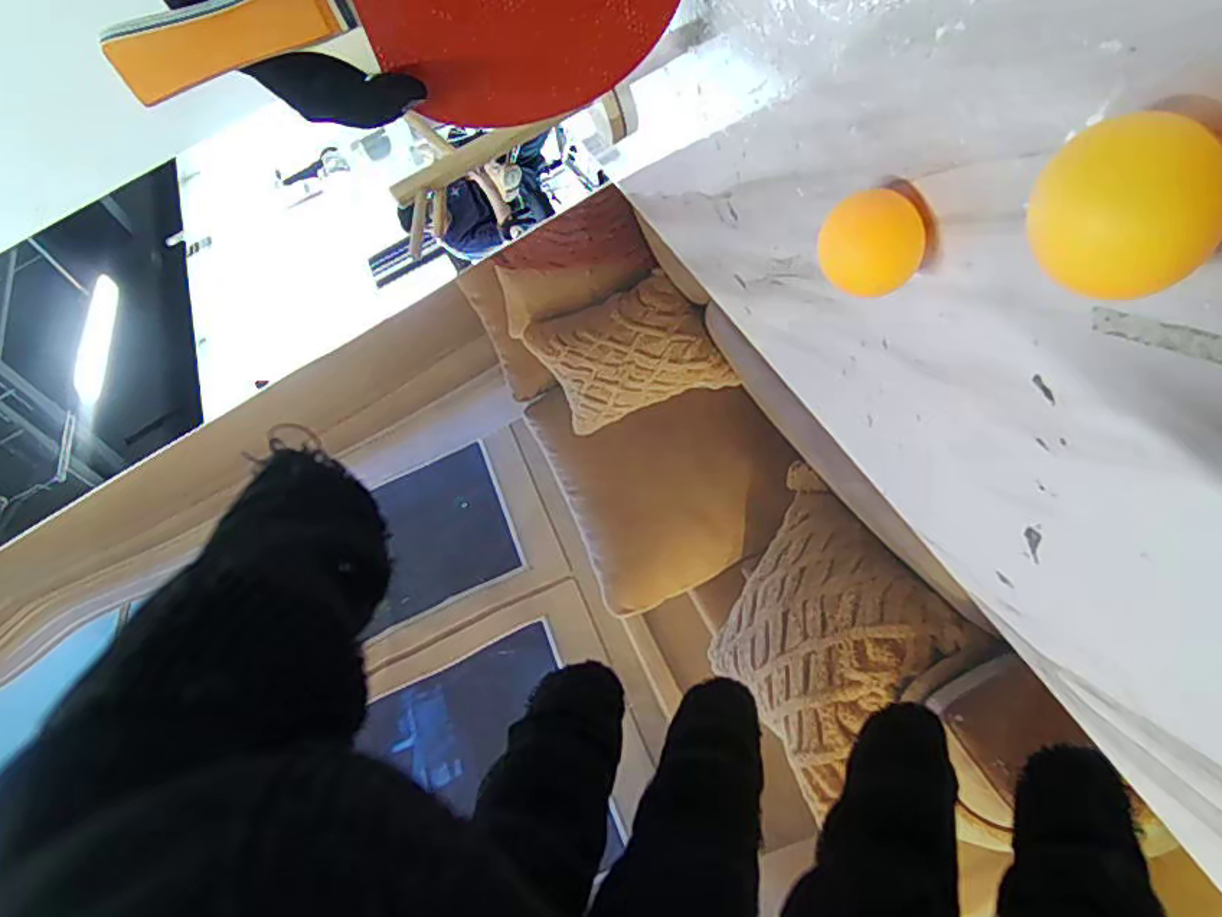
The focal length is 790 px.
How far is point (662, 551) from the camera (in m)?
0.677
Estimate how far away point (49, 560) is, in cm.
100.3
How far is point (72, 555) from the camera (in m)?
0.996
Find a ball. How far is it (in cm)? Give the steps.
Position in the image: (1129, 214)
Edge pixels: (1093, 127), (1171, 283)
Apparent span = √((1171 − 1093)² + (283 − 127)²) = 174 px
Actual span ≈ 3.8 cm
Depth = focal length × actual span ÷ apparent span = 790 × 3.8 ÷ 174 = 17.3 cm
